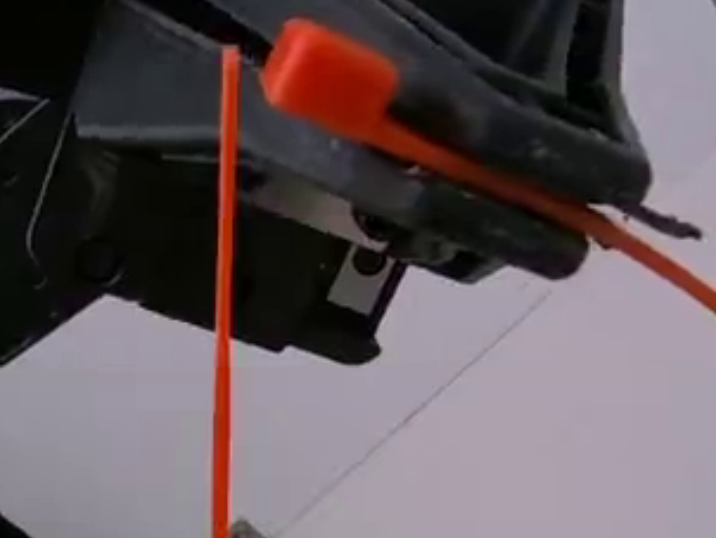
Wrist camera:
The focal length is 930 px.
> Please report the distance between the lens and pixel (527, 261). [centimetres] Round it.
7 cm
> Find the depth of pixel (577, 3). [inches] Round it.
5 in
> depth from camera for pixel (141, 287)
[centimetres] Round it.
15 cm
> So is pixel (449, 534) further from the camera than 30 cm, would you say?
yep
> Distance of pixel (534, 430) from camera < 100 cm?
yep
